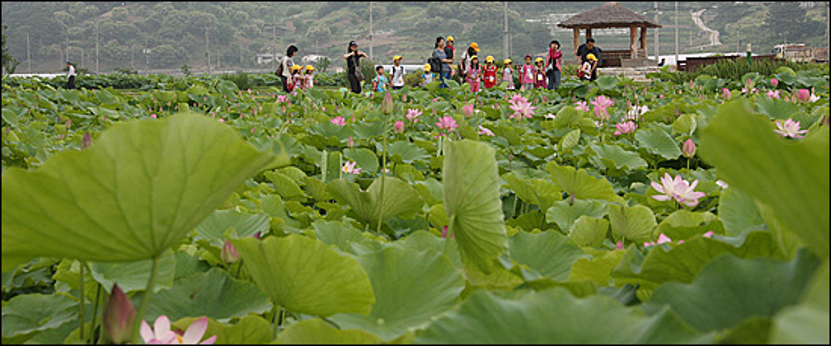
What distance separates the large lotus leaf at (x=736, y=290) from the camera?
1: 4.4m 2: 2.6m
2: 2.6m

which is nearer, pixel (x=70, y=183) or pixel (x=413, y=283)
1: pixel (x=70, y=183) 2: pixel (x=413, y=283)
1: pixel (x=70, y=183)

Can you tell how far pixel (x=813, y=185) is from the camera?
1: 2.4m 2: 3.6m
1: 2.4m

If I'm looking through this camera, how far away is pixel (x=171, y=160)?
1: 1.3m 2: 2.7m 3: 0.3m 4: 0.7m
2: 2.7m

Compute the norm of the vector from the large lotus leaf at (x=736, y=290) to pixel (x=171, y=160).
1: 0.8m 2: 2.8m 3: 1.5m 4: 5.2m
3: 1.5m

